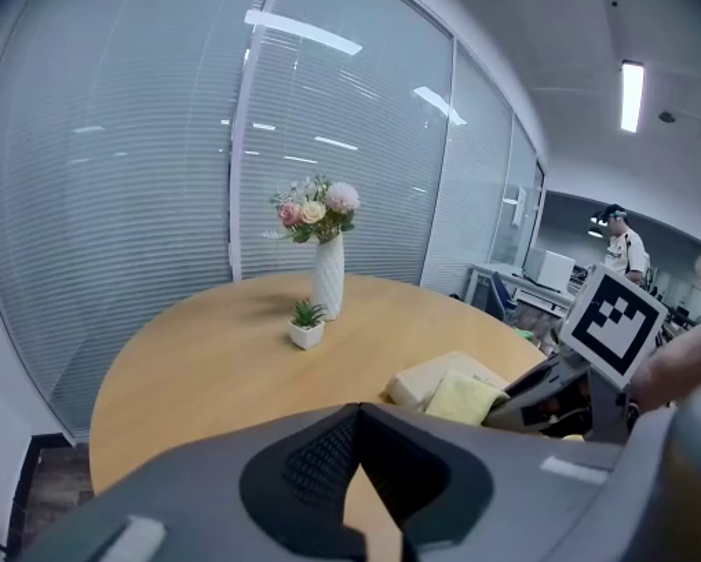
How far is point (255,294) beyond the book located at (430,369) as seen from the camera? 32 cm behind.
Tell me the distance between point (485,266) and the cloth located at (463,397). I'd say 191 cm.
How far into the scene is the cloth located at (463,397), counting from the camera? Around 18 cm.
